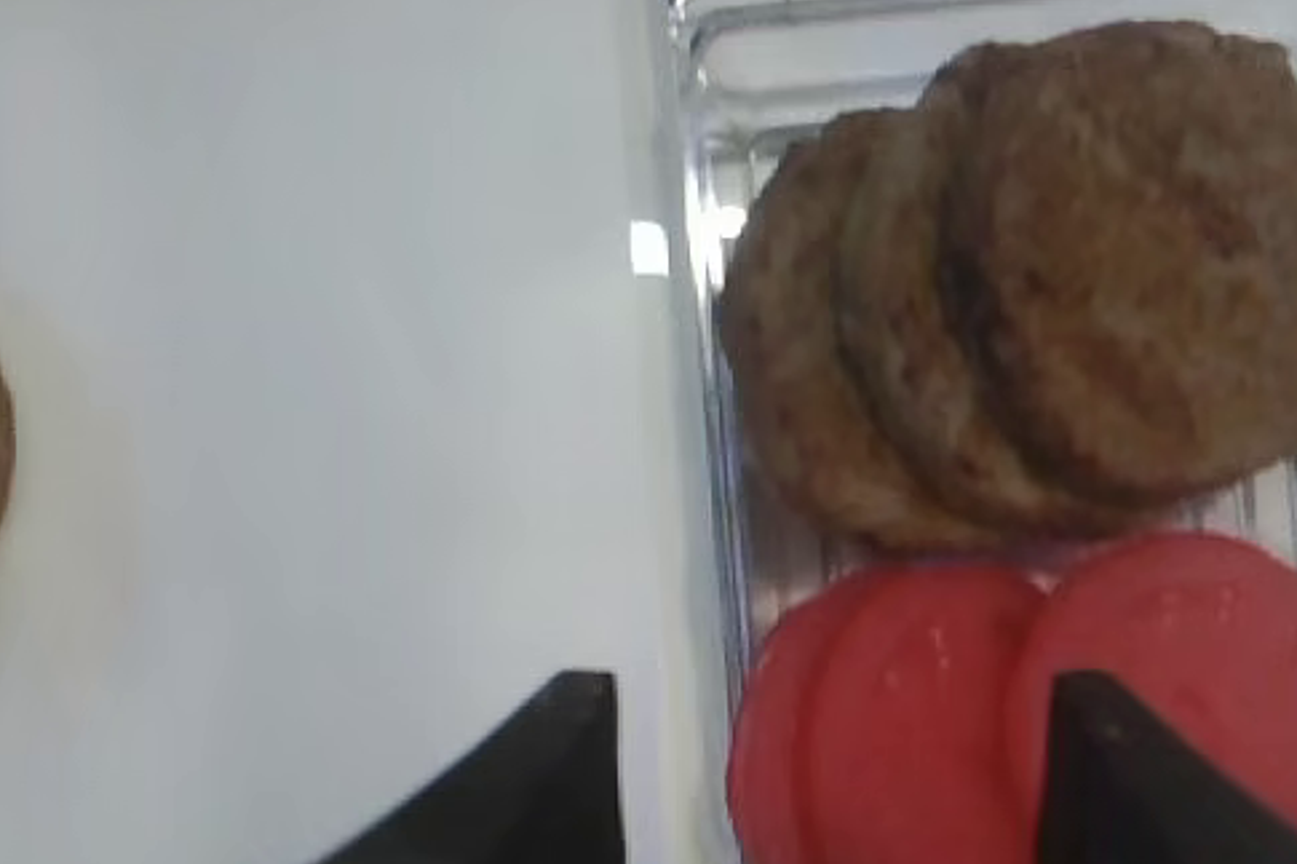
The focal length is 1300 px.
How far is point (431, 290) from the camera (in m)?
0.277
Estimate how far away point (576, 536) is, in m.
0.276
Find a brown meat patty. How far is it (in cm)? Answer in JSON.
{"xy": [819, 448], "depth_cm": 22.3}
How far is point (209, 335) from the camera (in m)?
0.278
